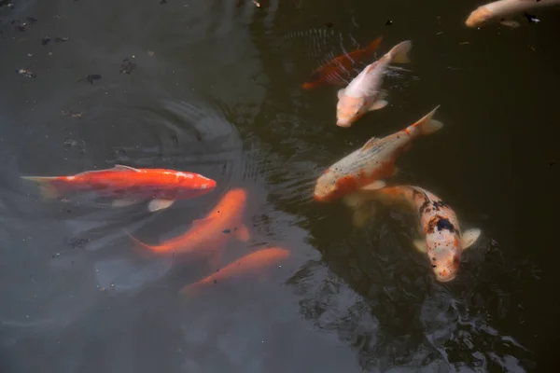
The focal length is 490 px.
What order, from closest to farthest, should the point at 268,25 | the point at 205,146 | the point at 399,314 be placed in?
the point at 399,314
the point at 205,146
the point at 268,25

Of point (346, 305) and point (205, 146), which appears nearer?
point (346, 305)

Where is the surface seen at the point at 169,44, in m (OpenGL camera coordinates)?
(-1.02, 1.32, -4.58)

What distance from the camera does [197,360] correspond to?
3119 mm

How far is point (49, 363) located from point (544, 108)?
419 cm

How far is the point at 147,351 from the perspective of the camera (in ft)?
10.3

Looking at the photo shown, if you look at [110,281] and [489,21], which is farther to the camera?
[489,21]

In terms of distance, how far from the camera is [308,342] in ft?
10.4

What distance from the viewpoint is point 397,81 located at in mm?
4230

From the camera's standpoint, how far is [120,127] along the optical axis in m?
4.04

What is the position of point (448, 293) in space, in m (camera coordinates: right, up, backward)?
(1.12, -0.71, -3.29)

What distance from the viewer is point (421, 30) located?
4.61m

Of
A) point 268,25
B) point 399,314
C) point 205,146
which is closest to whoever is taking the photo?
point 399,314

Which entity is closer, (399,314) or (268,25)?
(399,314)

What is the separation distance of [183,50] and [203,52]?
7.2 inches

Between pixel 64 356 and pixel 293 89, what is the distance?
2.68 meters

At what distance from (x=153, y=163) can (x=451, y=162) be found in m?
2.34

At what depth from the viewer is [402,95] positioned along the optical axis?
13.7 ft

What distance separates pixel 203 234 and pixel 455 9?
3297 millimetres

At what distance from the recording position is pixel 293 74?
4.38 metres

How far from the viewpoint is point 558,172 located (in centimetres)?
380

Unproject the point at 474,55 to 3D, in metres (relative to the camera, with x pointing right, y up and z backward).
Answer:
(1.76, 1.19, -4.48)

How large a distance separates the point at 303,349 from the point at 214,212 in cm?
116
